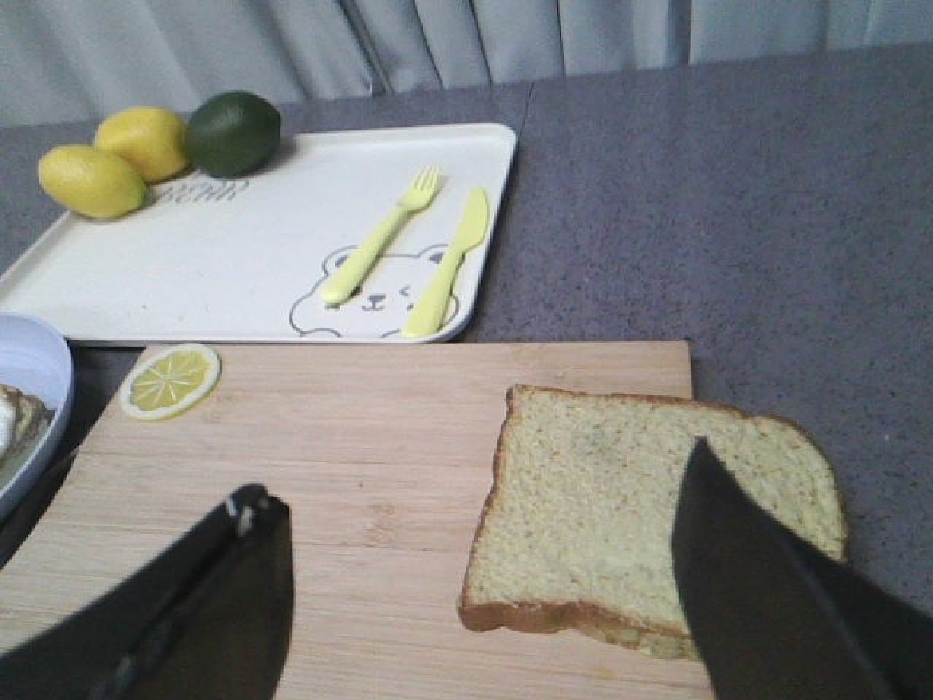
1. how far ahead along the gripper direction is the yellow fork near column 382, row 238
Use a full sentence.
The forward offset of the yellow fork near column 382, row 238 from the gripper's fingertips along the tool axis is 40.2 centimetres.
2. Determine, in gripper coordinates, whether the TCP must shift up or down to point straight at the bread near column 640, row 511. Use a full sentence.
To aim directly at the bread near column 640, row 511, the end effector must shift, in its own frame, down.
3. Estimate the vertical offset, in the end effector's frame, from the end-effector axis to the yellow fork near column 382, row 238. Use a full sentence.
The TCP, moving up or down in the gripper's own frame to center on the yellow fork near column 382, row 238, needs to go 4.5 centimetres down.
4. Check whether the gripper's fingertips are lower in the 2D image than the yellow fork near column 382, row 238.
Yes.
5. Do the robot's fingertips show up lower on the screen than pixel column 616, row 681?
No.
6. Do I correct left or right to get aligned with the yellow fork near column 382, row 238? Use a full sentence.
To bring the tool in line with the yellow fork near column 382, row 238, nudge it left.
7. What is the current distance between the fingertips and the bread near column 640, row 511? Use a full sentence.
The Euclidean distance from the gripper fingertips to the bread near column 640, row 511 is 20.1 centimetres.
